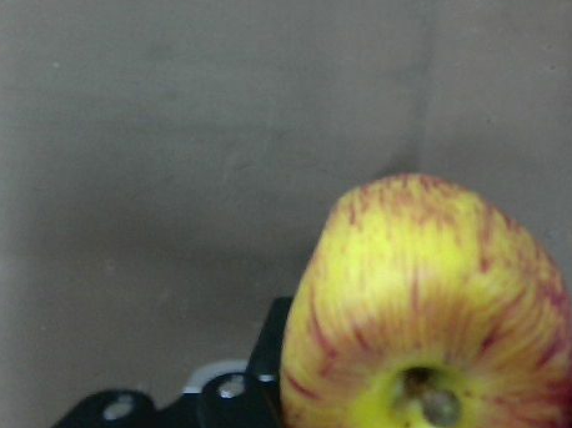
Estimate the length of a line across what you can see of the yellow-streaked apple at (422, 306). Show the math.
Physical span ≈ 5.8 cm
Edge pixels: (291, 306), (571, 306)
Span in pixels = 571 - 291 = 280 px
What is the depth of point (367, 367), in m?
0.11
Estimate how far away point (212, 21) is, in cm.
16.6
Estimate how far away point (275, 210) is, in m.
0.17
